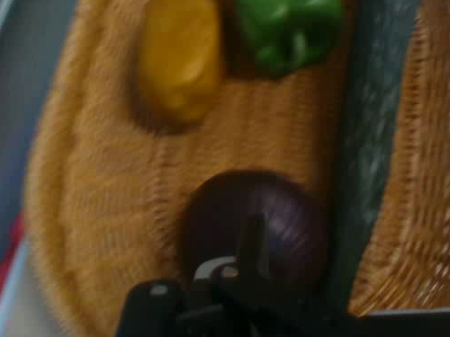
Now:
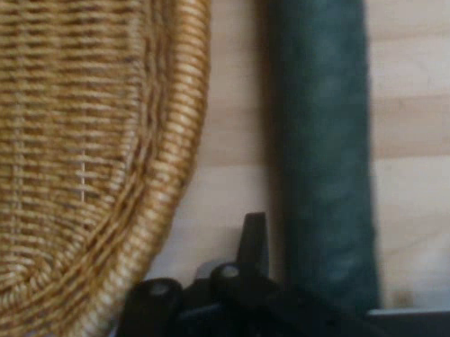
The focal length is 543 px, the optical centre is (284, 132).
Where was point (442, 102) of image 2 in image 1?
out of view
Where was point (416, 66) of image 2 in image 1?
out of view
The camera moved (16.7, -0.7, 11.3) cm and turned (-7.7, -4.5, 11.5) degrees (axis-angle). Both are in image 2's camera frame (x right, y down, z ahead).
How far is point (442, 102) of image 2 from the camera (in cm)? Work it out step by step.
In image 1: out of view, so can't triangulate
Depth by eye ≈ 20.2 cm
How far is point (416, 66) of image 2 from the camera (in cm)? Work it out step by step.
In image 1: out of view, so can't triangulate
Depth by eye ≈ 20.6 cm
